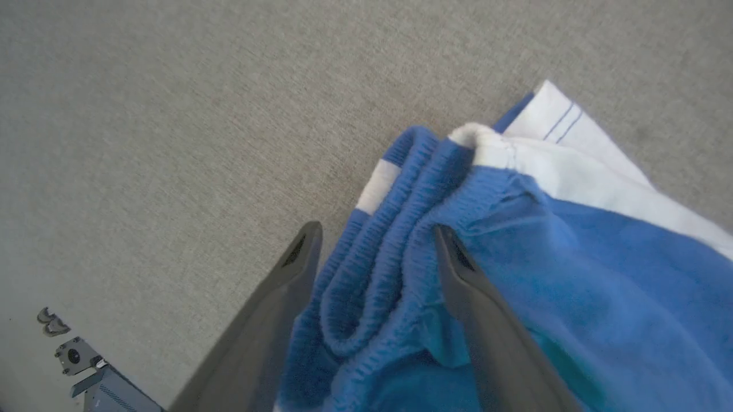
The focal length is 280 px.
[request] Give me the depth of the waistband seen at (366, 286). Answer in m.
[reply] Looks like 0.126 meters.
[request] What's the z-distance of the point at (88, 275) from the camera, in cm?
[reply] I'd say 16.4 centimeters.
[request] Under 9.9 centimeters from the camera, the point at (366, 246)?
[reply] no
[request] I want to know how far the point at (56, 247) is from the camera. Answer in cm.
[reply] About 16.6 centimeters.
